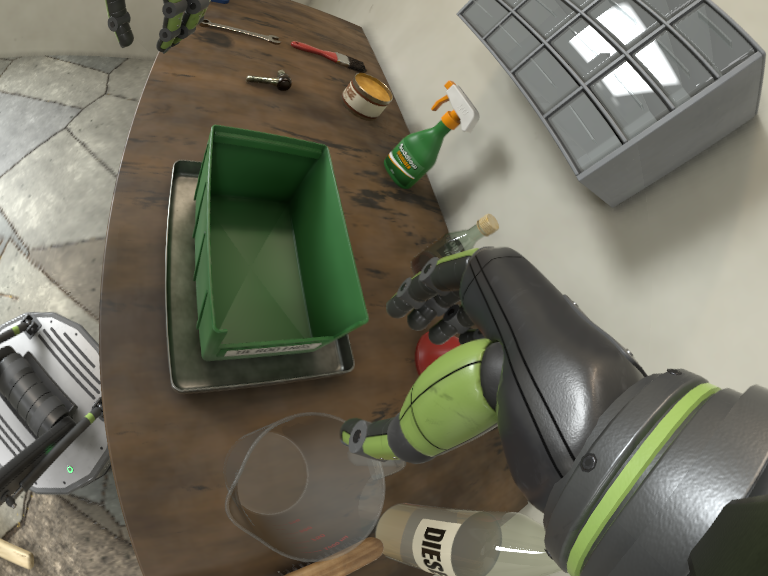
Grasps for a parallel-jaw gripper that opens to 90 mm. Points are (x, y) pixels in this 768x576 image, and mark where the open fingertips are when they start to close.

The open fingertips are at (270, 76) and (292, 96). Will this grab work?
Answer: Yes

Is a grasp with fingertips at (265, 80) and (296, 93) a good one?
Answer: No

